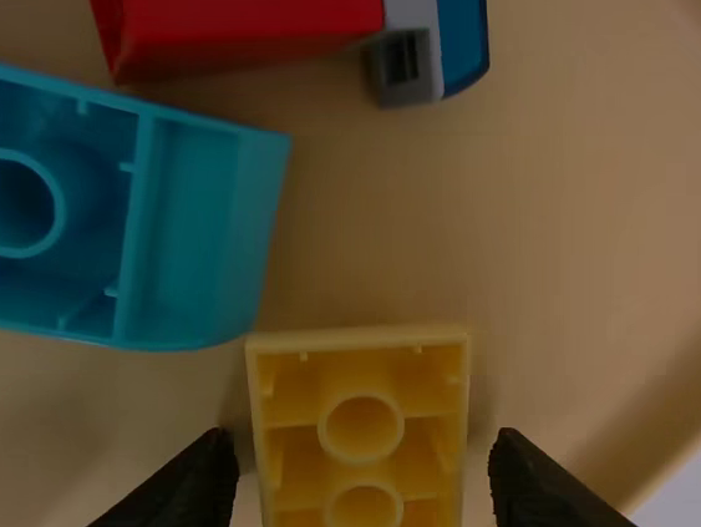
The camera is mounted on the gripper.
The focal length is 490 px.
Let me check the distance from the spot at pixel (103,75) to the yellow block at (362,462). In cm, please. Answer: approximately 7.2 cm
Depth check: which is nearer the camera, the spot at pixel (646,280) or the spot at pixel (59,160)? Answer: the spot at pixel (59,160)
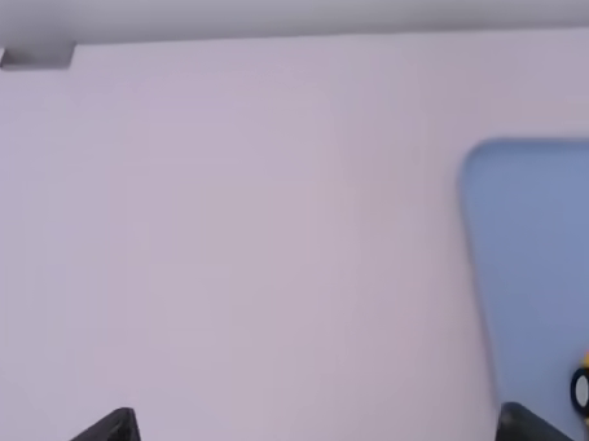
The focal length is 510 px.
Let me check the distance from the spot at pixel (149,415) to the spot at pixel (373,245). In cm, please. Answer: approximately 18.2 cm
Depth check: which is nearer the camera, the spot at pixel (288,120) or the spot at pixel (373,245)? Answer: the spot at pixel (373,245)
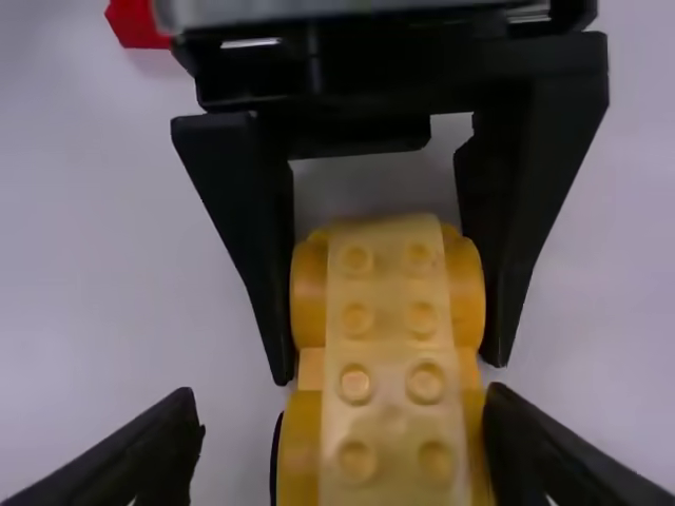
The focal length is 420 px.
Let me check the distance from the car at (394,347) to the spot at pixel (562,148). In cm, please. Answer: approximately 5.9 cm
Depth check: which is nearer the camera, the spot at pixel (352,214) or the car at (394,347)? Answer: the car at (394,347)
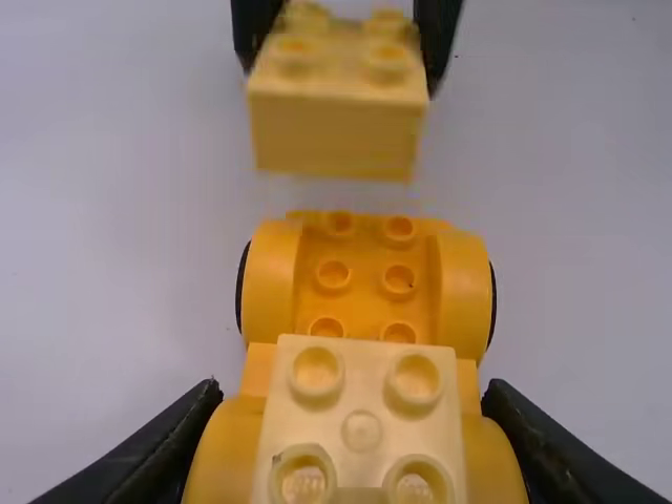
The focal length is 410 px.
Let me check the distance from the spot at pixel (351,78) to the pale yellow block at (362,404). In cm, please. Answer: approximately 5.6 cm
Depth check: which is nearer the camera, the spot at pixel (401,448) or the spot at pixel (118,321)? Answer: the spot at pixel (401,448)
